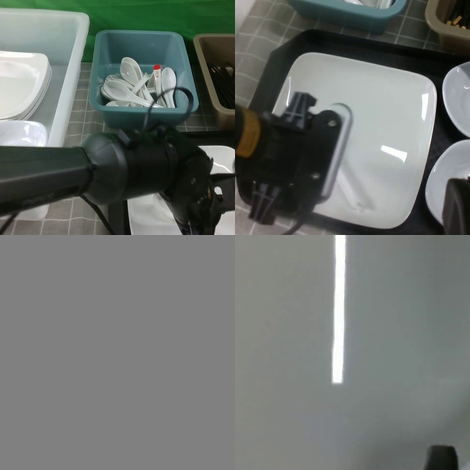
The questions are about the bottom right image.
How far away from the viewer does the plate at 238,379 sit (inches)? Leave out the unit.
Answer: 6.7
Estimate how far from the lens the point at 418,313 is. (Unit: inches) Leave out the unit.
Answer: 6.1
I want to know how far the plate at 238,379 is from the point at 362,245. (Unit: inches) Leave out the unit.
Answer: 2.7
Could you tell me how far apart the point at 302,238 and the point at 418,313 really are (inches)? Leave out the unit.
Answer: 2.0
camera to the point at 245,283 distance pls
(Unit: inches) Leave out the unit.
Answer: 6.8
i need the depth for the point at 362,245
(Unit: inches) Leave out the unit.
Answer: 6.3
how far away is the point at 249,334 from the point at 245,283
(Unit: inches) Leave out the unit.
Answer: 0.8
